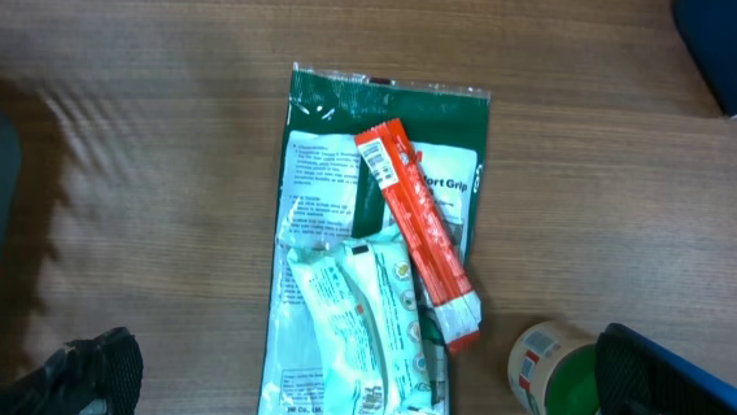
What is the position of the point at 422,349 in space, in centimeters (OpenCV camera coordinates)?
(3.3, 8.6, 25.6)

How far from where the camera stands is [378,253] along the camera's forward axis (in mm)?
265

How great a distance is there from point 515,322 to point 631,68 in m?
0.211

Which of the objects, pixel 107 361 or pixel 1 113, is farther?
pixel 1 113

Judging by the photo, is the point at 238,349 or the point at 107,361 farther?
the point at 238,349

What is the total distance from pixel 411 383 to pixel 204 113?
0.739 ft

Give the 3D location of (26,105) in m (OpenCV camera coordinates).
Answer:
(-0.233, -0.069, 0.288)

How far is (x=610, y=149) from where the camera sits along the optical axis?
0.309 meters

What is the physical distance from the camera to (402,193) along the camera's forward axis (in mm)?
271

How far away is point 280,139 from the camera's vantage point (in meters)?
0.296

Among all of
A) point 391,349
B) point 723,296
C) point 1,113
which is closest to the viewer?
point 391,349

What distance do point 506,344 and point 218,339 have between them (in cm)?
20.2

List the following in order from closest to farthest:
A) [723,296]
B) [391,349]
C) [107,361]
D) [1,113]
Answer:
1. [107,361]
2. [391,349]
3. [1,113]
4. [723,296]

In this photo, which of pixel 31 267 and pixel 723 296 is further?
pixel 723 296

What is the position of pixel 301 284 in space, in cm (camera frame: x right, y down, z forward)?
(-4.0, 4.6, 25.2)

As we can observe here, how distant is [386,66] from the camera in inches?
11.87

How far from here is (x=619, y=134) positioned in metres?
0.309

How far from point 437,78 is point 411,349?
18.8 centimetres

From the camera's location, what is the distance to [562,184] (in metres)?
0.306

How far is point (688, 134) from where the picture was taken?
1.025 ft

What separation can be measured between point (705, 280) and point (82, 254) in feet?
1.472

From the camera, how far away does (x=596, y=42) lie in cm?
31.0

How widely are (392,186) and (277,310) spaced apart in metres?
0.109
